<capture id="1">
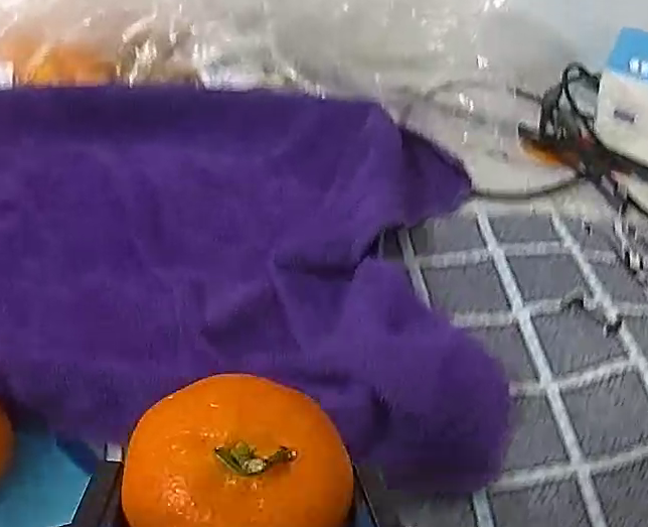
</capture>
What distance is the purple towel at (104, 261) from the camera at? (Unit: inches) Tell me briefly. Roughly 10.8 in from the viewpoint.
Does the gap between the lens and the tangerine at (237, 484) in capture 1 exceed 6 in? Nope
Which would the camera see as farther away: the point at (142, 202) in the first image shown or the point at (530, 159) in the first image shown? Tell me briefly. Farther: the point at (530, 159) in the first image shown
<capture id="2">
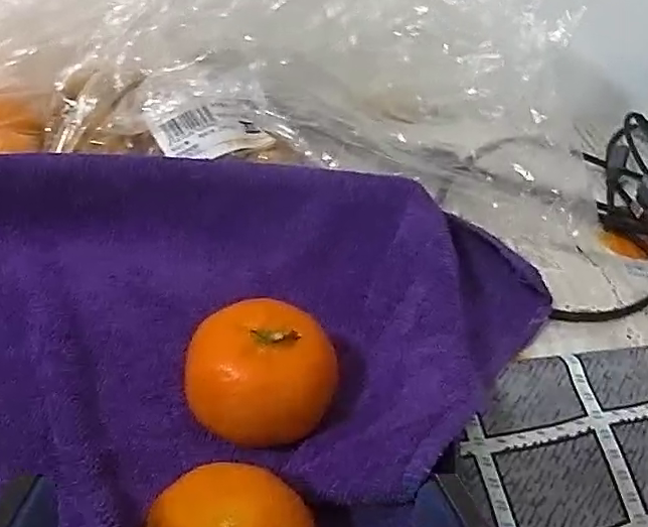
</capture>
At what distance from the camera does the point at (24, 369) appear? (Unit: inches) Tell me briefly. Maybe 7.2 in.
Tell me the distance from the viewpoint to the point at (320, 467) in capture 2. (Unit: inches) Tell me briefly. The point at (320, 467) in capture 2 sits about 6.0 in away.
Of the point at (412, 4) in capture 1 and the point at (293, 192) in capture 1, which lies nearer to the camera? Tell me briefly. The point at (293, 192) in capture 1.
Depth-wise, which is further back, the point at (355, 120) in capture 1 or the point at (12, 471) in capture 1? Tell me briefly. My answer is the point at (355, 120) in capture 1.
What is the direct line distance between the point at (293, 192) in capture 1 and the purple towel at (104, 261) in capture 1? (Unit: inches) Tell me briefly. About 4.0 in, straight-line.
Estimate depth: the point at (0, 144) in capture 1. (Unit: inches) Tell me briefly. Maybe 13.6 in.
